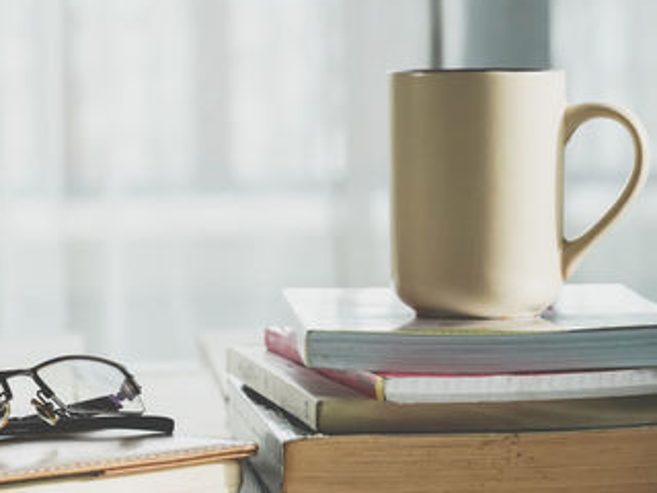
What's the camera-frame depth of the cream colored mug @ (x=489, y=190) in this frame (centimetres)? 85.8 cm
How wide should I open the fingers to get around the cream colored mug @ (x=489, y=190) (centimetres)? 9.7 cm
